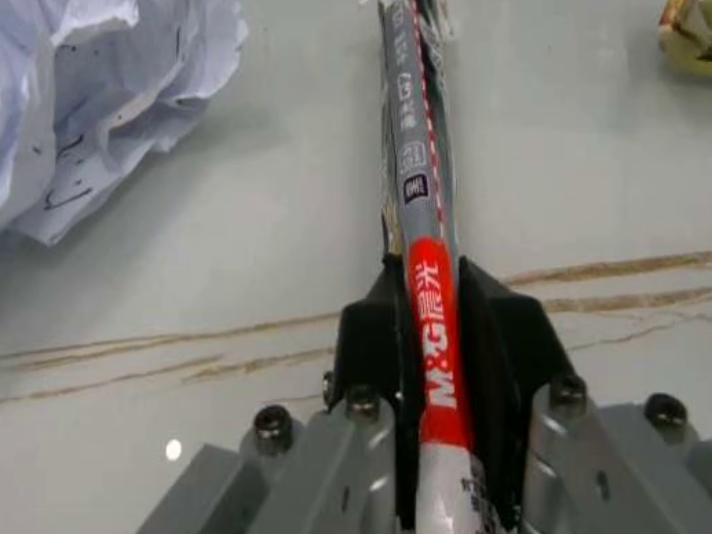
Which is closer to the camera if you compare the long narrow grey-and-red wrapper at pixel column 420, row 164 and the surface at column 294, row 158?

The long narrow grey-and-red wrapper at pixel column 420, row 164.

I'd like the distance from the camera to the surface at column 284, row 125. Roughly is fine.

About 19 cm.

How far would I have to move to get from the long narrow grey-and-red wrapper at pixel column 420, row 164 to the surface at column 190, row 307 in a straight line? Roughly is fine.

About 8 cm.

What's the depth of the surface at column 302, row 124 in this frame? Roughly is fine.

About 19 cm.

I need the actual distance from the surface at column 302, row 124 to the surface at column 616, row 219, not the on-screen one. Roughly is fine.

About 12 cm.

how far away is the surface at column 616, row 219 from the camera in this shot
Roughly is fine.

About 15 cm.

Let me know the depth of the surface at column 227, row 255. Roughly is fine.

About 16 cm.

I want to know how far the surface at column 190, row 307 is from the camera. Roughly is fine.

About 15 cm.

